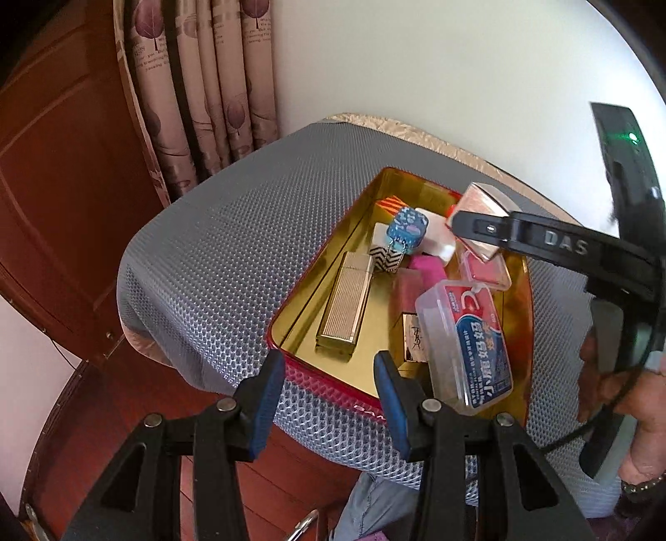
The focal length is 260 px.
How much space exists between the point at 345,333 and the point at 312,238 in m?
0.123

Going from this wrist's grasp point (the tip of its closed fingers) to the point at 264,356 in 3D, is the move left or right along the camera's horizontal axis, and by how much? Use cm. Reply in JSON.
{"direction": "left", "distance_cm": 5.0}

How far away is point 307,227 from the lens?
274 mm

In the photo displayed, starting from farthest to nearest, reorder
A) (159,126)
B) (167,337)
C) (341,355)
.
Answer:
(159,126) > (167,337) > (341,355)

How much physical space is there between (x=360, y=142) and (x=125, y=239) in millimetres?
717

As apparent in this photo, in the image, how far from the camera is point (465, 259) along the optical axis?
0.757 ft

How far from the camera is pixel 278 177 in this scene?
1.097ft

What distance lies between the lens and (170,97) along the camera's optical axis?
38.0 centimetres

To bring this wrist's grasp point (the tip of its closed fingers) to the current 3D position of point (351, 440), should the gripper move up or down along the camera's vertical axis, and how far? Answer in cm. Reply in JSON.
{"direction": "down", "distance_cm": 7.8}

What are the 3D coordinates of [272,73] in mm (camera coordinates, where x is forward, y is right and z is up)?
(539, -163, 620)

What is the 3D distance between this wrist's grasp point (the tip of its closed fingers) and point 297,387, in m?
0.069

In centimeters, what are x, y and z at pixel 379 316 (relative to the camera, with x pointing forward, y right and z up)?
(21.6, 4.4, -2.5)

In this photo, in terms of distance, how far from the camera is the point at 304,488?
1.811 ft

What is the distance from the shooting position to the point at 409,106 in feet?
1.537

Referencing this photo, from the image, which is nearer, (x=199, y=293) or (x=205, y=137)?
(x=199, y=293)

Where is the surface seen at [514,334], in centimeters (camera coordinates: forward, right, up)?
(17.4, 15.9, -4.1)

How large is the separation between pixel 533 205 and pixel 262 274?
19.57 inches

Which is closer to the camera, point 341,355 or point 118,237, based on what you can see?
point 341,355

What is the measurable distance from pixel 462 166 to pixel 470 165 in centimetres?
3.7

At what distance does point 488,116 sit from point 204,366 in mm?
731

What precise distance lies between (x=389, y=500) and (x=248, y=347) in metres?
0.219

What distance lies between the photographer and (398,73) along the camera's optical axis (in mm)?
414

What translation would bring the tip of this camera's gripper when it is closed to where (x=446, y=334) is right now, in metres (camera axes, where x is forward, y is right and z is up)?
(0.015, 0.074, 0.005)

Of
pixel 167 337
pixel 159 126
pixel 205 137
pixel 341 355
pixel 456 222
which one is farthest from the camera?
pixel 205 137

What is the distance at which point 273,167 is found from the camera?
35.1cm

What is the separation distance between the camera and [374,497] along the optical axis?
209 mm

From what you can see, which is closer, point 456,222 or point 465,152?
point 456,222
